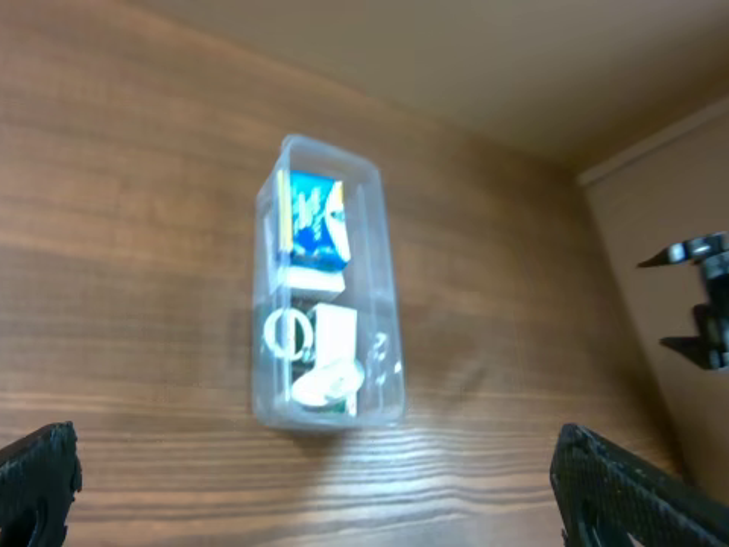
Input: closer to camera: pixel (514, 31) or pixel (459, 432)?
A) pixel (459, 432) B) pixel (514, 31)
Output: A)
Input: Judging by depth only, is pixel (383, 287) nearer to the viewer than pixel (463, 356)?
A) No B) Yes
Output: B)
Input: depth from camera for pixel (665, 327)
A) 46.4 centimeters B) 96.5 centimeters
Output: B)
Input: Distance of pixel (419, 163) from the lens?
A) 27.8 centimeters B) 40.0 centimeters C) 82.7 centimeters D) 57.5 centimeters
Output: C)
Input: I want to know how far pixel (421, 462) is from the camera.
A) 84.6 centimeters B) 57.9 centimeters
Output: B)
